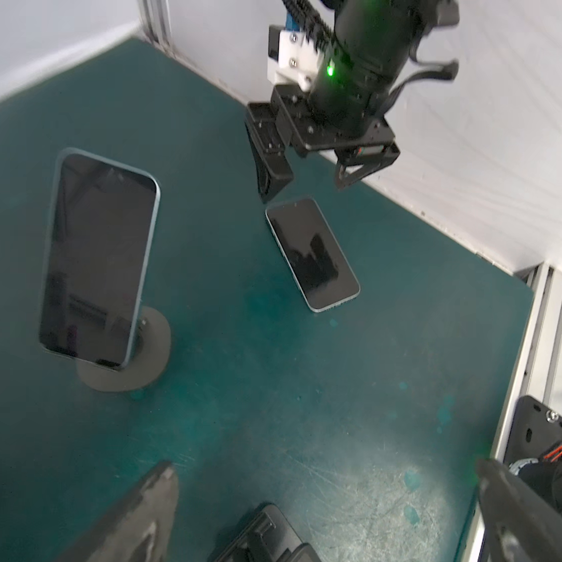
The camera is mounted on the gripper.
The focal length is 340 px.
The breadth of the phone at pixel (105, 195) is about 7.1 cm.
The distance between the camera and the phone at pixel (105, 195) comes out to 24.1 cm.
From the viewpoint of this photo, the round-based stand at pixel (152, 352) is 33.3 cm away.
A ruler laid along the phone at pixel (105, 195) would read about 14.6 cm.
